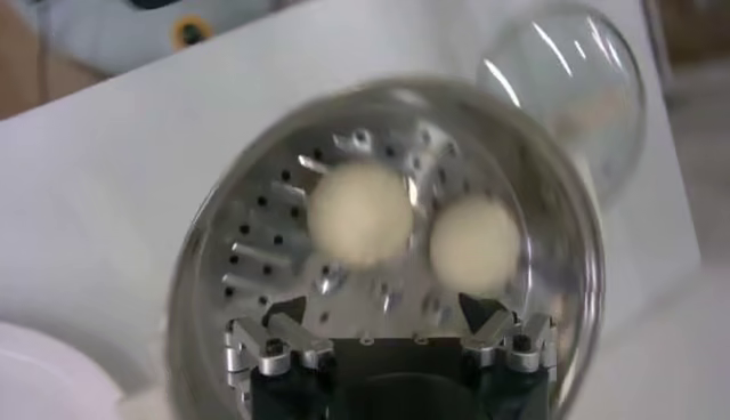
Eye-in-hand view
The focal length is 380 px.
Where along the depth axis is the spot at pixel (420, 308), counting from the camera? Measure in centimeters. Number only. 31.2
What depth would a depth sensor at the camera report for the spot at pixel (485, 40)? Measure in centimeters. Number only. 46.7
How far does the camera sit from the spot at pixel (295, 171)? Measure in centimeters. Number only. 26.8
